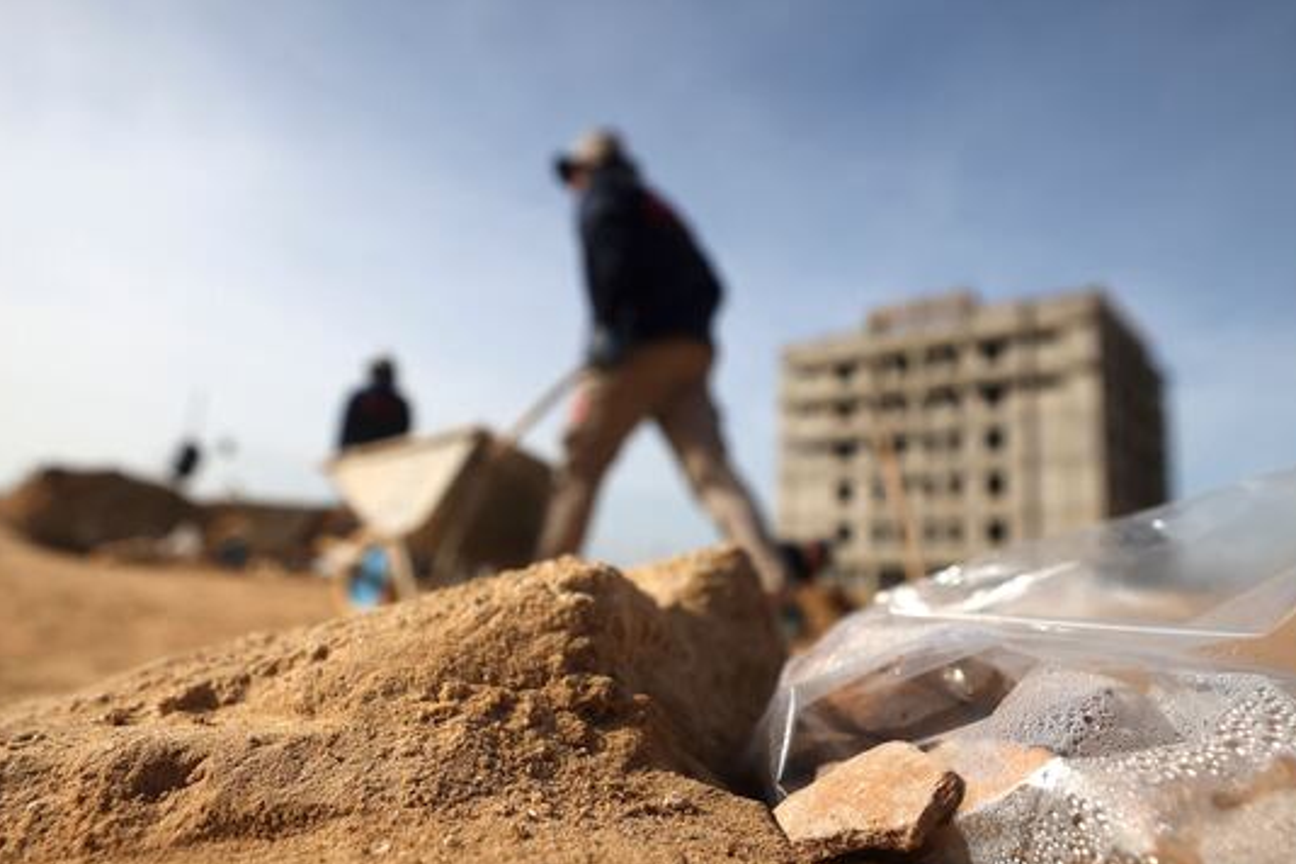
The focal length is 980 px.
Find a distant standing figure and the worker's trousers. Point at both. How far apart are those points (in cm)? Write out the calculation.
Distant standing figure: pixel (646, 353), depth ≈ 352.7 cm
Worker's trousers: pixel (685, 430), depth ≈ 359.1 cm
Difference in the image plane ≈ 31.1 cm
Depth difference = 359.1 - 352.7 = 6.4 cm
Distance = √(difference in the image plane² + depth difference²) = √(31.1² + 6.4²) = 31.8 cm
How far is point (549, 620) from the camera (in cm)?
179.0
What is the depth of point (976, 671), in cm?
179.3
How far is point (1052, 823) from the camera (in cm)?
144.0
